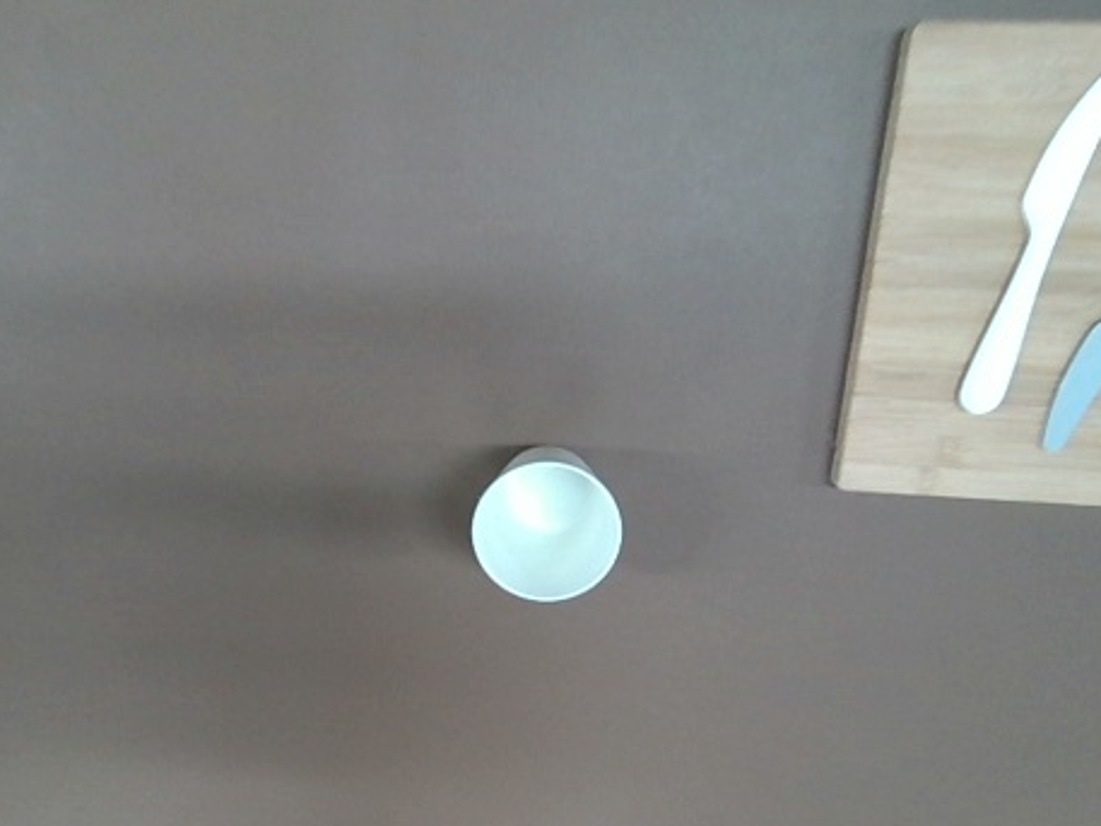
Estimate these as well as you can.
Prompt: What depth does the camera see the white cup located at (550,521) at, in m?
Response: 0.524 meters

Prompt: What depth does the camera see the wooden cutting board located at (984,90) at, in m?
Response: 0.460 meters

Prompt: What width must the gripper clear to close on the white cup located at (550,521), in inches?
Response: 3.0 inches

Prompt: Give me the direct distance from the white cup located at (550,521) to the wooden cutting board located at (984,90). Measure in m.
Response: 0.307 meters

